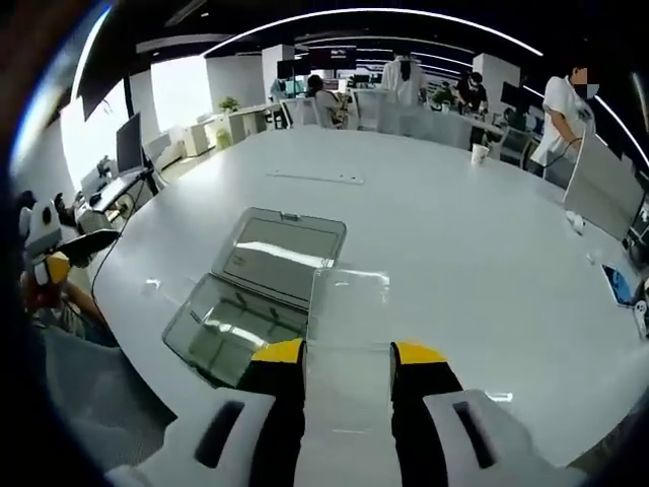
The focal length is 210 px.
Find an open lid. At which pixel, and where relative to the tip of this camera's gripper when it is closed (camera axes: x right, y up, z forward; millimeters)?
(286, 244), offset (-83, 61, 148)

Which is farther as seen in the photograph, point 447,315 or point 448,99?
point 448,99

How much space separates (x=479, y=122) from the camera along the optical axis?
220.6 cm

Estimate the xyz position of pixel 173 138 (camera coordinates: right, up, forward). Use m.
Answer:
(-3.581, 2.351, 3.078)

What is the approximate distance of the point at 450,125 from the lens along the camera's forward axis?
84.7cm

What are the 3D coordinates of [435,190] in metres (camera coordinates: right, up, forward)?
(0.247, 0.150, 0.504)

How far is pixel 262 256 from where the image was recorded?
0.27m

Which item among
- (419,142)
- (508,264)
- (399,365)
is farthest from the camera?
(419,142)

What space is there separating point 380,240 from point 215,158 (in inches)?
34.17

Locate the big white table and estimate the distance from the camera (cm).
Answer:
(456, 234), 37.2 cm

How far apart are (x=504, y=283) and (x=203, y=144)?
5.11m

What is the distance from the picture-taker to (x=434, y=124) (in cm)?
87.6

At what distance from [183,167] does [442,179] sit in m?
4.43

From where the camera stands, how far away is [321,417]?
166 mm

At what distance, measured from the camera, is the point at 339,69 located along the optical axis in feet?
6.64

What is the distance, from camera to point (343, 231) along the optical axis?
27.0 centimetres

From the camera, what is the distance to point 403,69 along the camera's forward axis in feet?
5.11

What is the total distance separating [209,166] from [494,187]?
1.07 m

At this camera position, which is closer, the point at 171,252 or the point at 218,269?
the point at 218,269

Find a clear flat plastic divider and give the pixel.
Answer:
(345, 314)
